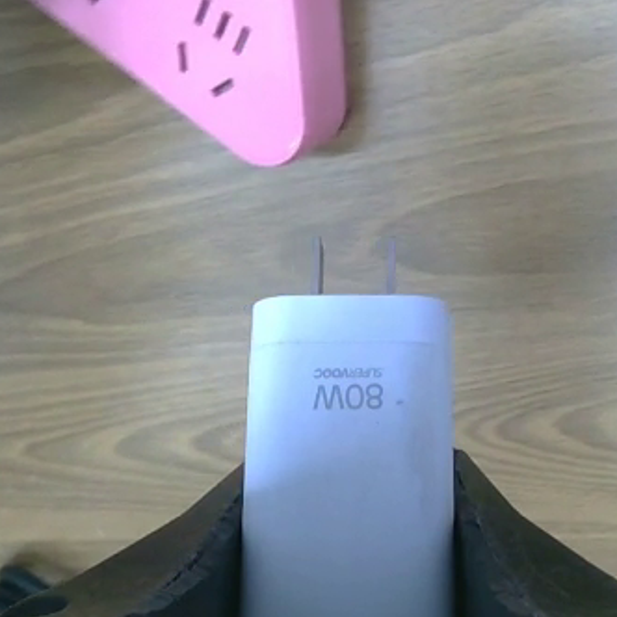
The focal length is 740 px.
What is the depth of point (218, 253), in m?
0.253
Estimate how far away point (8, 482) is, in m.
0.315
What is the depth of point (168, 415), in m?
0.284
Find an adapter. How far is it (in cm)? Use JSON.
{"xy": [350, 433], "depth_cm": 10.4}
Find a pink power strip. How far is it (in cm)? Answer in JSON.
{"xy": [218, 13], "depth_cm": 19.0}
